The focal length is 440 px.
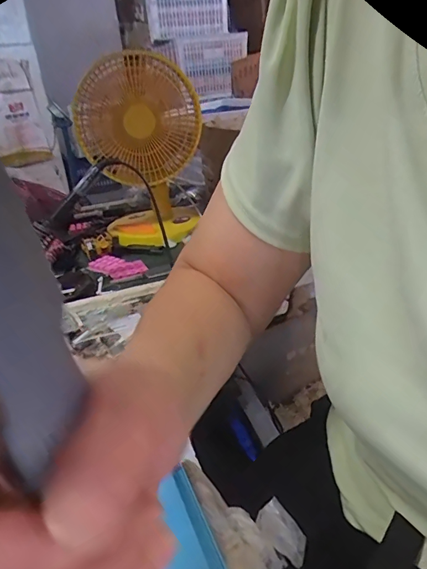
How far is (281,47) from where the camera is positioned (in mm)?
255

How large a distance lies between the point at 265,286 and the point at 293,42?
0.17 m

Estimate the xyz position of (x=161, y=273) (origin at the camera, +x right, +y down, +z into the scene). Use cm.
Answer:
(-8.3, -1.8, 69.0)

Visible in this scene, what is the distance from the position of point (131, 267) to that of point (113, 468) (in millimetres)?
649

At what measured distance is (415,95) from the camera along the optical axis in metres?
0.20

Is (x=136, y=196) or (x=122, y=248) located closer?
(x=122, y=248)

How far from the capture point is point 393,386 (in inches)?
9.03

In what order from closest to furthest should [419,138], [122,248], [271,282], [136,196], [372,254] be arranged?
1. [419,138]
2. [372,254]
3. [271,282]
4. [122,248]
5. [136,196]

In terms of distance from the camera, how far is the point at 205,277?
1.119 feet

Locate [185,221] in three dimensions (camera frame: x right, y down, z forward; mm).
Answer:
(-58, -128, 880)

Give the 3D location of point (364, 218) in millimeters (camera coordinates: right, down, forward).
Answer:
(79, -34, 227)

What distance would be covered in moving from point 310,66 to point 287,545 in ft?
0.91

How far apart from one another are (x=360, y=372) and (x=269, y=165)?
0.457 ft

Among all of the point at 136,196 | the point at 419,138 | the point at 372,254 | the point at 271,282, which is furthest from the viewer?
the point at 136,196

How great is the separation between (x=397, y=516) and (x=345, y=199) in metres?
0.23

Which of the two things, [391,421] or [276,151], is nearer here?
[391,421]

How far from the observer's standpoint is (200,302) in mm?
313

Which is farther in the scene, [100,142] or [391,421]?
[100,142]

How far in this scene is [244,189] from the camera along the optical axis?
30.1cm

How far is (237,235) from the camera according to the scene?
33.5cm

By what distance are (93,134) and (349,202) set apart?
655mm

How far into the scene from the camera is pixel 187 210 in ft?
3.28

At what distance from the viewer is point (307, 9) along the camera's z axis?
0.24 meters
